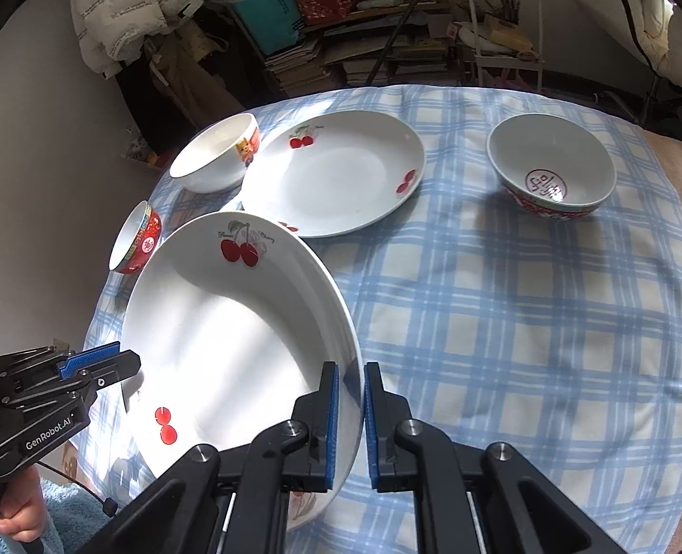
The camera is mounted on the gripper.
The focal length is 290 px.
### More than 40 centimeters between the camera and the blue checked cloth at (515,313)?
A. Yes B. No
B. No

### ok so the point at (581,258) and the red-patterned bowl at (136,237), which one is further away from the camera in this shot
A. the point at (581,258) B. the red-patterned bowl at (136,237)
B. the red-patterned bowl at (136,237)

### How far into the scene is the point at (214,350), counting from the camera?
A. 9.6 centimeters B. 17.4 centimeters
B. 17.4 centimeters

